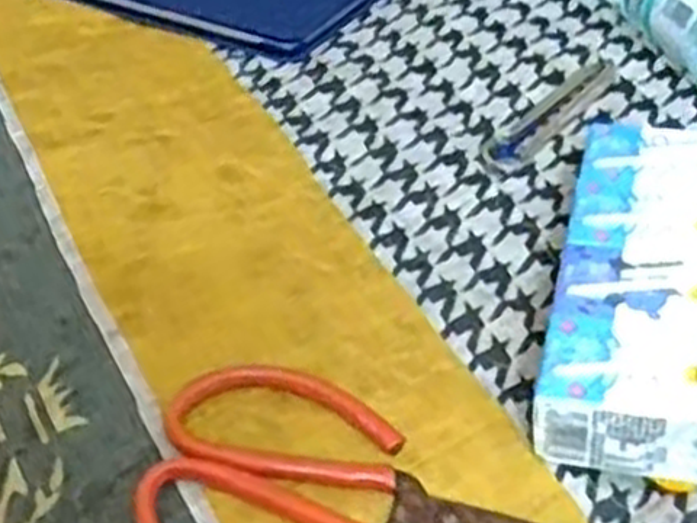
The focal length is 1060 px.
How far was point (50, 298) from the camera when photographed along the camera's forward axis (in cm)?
51.6

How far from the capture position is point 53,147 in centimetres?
59.5

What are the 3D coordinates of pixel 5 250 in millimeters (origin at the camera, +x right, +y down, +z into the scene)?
(-179, -6, 544)

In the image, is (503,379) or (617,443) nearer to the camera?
(617,443)

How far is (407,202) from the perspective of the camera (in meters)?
0.579

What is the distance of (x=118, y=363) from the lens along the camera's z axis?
48.0 cm

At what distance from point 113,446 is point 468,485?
0.152 metres

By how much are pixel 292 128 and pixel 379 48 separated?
113 millimetres

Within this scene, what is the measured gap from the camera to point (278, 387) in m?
0.465

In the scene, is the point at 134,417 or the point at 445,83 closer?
the point at 134,417

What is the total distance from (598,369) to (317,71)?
0.993 feet

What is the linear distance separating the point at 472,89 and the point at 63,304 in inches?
11.51

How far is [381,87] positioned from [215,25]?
0.435 ft

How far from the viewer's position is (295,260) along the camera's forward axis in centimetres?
53.5

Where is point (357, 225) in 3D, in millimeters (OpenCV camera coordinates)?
(5, -19, 561)

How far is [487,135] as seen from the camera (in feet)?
2.064

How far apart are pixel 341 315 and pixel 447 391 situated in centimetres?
6.4

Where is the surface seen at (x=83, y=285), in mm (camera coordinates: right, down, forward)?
(-130, 12, 515)

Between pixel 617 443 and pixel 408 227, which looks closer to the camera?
pixel 617 443

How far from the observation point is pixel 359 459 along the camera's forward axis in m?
0.450

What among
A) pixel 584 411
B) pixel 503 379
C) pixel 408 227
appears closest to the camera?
pixel 584 411

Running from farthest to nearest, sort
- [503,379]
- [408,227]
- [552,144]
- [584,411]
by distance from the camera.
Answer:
1. [552,144]
2. [408,227]
3. [503,379]
4. [584,411]

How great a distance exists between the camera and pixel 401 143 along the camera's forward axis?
61.8 centimetres
